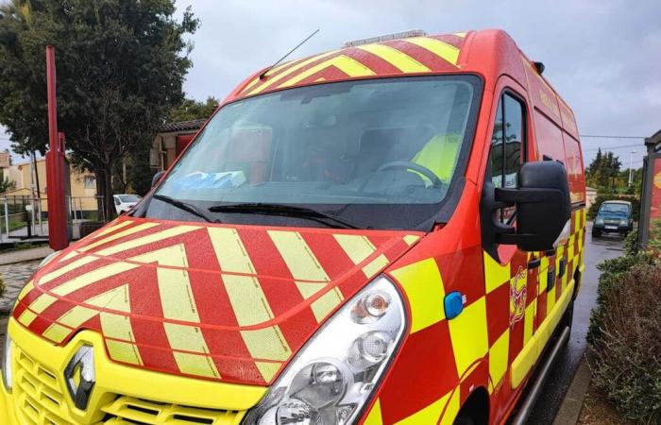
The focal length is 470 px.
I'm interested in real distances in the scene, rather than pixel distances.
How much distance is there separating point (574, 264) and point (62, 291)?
4636mm

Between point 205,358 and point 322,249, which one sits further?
point 322,249

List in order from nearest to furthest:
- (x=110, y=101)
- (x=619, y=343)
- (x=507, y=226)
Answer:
(x=507, y=226)
(x=619, y=343)
(x=110, y=101)

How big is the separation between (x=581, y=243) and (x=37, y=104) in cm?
1833

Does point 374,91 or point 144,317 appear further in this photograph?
point 374,91

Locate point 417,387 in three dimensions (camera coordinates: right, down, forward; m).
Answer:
(0.27, 0.54, 1.43)

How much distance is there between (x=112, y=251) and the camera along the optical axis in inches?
79.9

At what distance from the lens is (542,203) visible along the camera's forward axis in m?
1.81

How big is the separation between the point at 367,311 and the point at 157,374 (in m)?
0.65

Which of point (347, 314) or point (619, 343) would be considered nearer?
point (347, 314)

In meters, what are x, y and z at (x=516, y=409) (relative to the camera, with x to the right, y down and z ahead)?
(1.09, 1.15, 2.73)

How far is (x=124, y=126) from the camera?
17.8 meters

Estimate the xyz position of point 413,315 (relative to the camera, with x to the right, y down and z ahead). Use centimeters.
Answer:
(26, 32, 144)

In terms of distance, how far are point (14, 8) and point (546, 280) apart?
2060cm

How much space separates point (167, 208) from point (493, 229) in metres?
1.57

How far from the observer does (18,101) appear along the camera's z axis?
1678cm

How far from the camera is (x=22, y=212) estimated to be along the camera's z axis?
13.2 metres

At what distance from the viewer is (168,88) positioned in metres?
18.7

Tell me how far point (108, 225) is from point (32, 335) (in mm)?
899

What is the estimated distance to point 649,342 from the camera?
2.95m

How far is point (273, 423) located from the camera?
48.8 inches

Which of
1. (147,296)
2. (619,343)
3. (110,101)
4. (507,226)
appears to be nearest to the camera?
(147,296)

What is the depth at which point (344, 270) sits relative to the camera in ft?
5.10
